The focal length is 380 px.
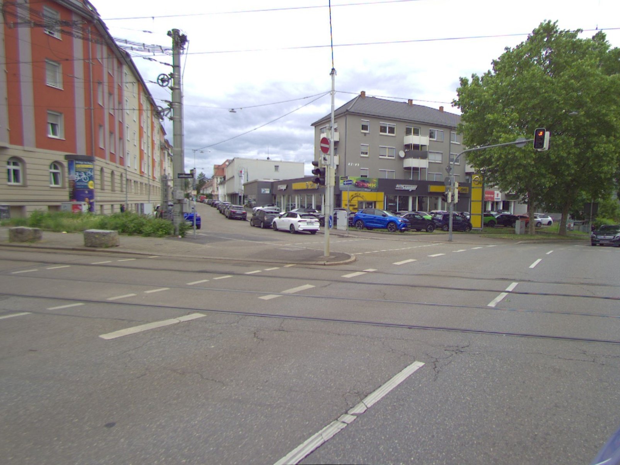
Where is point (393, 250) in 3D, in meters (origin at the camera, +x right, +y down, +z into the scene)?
(3.39, 0.68, 15.43)

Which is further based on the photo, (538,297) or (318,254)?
(318,254)

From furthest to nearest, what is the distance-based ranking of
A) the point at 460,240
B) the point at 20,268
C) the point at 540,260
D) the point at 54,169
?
1. the point at 54,169
2. the point at 460,240
3. the point at 540,260
4. the point at 20,268

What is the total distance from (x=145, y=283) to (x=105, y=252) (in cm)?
562

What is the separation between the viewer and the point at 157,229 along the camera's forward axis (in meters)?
17.1

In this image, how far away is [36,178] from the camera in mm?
26212

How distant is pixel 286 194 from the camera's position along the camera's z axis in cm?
5118

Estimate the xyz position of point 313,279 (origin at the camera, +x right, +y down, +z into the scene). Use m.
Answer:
(0.10, 1.03, 8.71)

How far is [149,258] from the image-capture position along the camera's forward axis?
39.1 feet

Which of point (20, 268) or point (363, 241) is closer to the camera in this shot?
point (20, 268)

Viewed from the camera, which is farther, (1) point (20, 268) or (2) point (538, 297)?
(1) point (20, 268)

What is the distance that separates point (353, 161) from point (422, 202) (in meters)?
16.0

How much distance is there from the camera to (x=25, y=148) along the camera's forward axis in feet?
83.4

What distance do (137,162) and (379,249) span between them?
135 ft

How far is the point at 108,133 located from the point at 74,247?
24434 millimetres

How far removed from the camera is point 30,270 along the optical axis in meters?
9.61

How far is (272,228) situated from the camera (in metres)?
30.1

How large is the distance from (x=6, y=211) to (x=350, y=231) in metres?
21.3

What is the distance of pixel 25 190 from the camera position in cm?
2557

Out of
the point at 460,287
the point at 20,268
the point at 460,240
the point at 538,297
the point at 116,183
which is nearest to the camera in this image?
the point at 538,297

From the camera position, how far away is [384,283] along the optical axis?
858 cm

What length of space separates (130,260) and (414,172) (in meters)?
43.8

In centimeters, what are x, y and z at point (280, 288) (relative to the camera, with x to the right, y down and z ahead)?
(-58, 110, 783)
